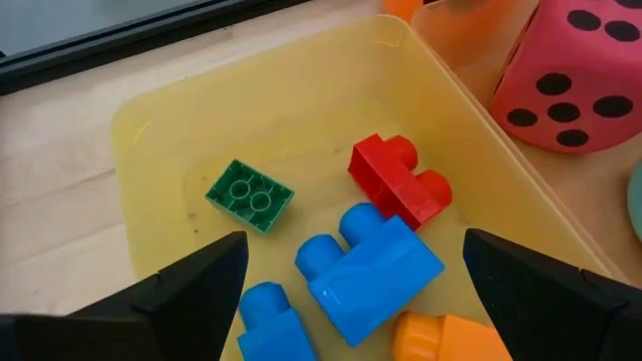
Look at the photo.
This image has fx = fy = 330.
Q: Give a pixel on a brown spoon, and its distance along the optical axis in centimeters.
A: Not found
Q: Could you check if the point at x=21, y=66 is closer to the camera than 50 cm?
A: Yep
Q: Which is closer to the camera if you compare the point at x=122, y=284 and the point at x=555, y=199?
A: The point at x=555, y=199
Q: Which is farther from the spot the photo was taken from, the yellow tray at x=150, y=130 or the point at x=157, y=31?
A: The point at x=157, y=31
